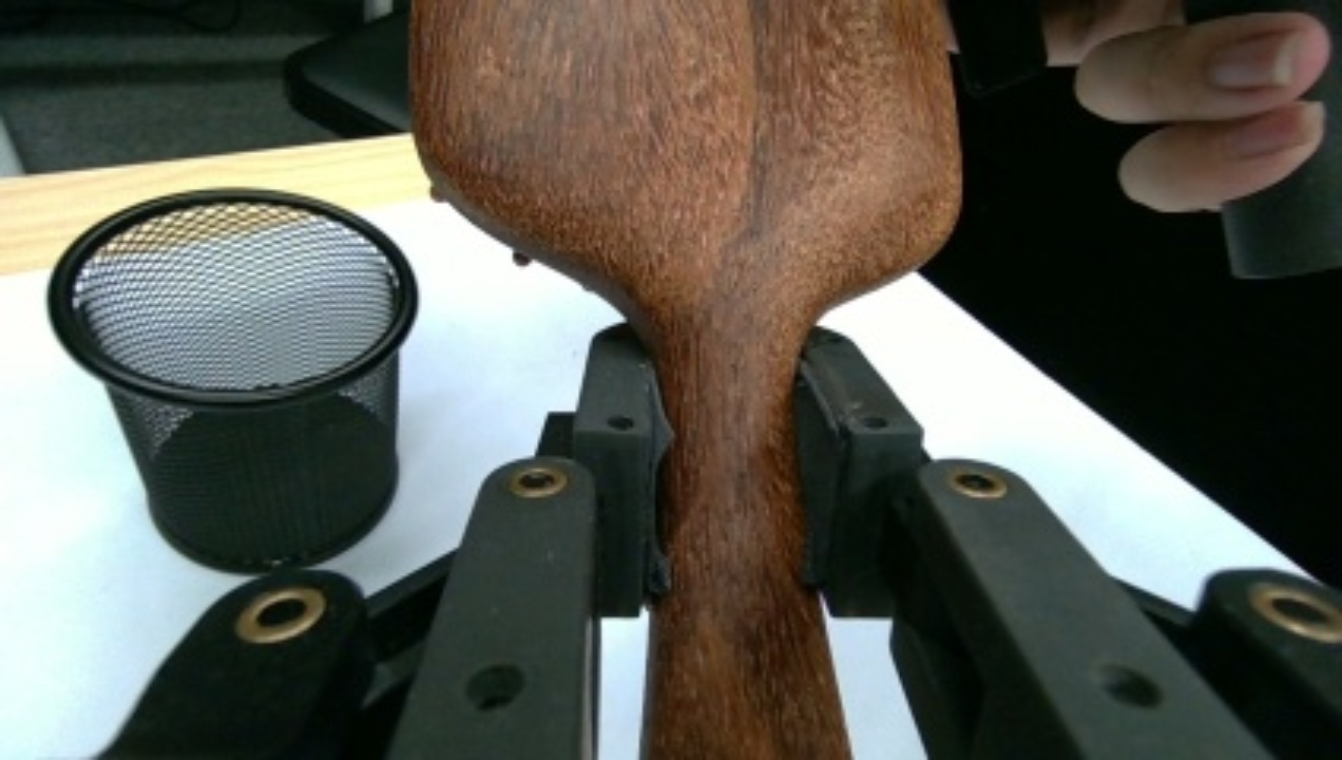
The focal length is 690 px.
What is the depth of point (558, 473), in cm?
6.8
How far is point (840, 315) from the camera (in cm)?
45.2
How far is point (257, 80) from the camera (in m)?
1.540
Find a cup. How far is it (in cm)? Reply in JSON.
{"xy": [229, 296], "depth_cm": 22.4}
